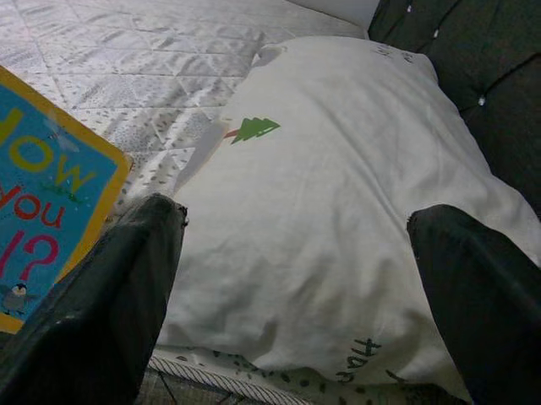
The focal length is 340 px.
The camera sees point (506, 132) at a depth of 16 in.
The image puts point (206, 221) at a depth of 11 in.
The range from the camera to point (166, 273) is 3 in.
